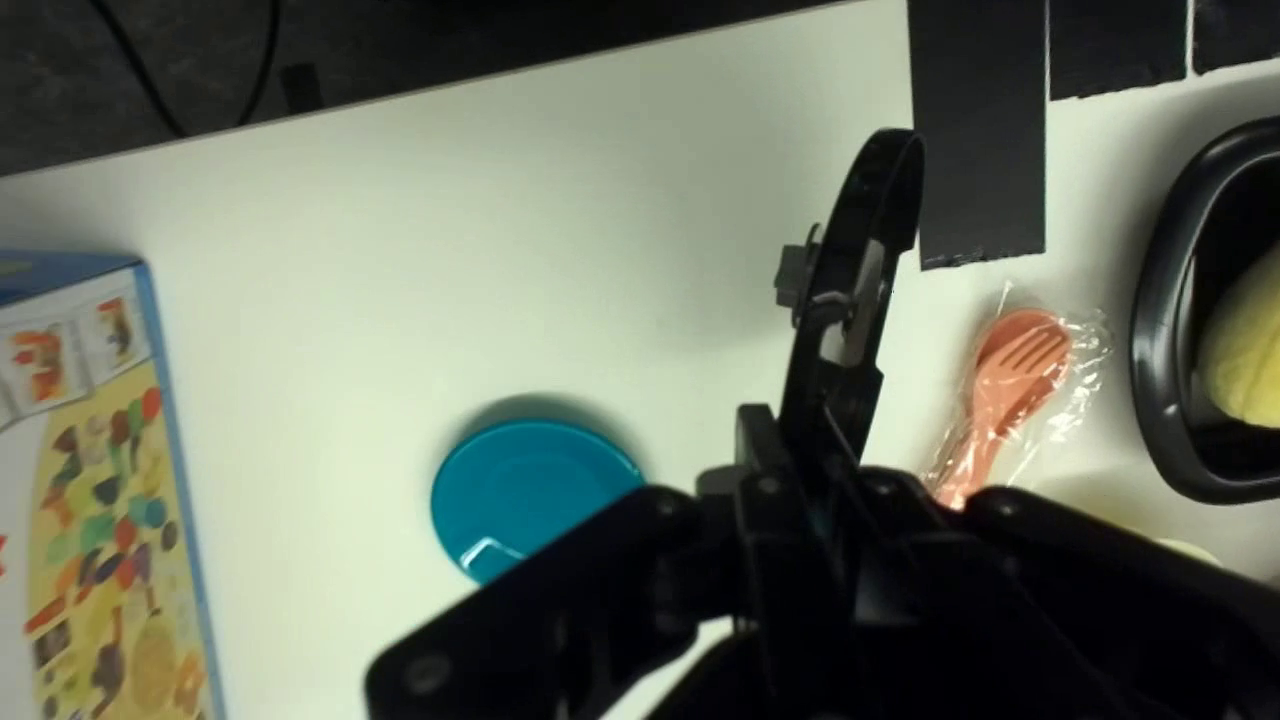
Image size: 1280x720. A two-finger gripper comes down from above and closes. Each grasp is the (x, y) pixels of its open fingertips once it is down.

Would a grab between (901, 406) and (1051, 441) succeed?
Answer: Yes

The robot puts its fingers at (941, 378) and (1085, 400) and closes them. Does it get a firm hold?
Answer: Yes

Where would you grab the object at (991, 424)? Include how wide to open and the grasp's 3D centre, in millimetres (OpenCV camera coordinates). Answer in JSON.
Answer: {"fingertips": [[934, 386], [1054, 413]], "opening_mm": 53, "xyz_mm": [148, 16, 310]}

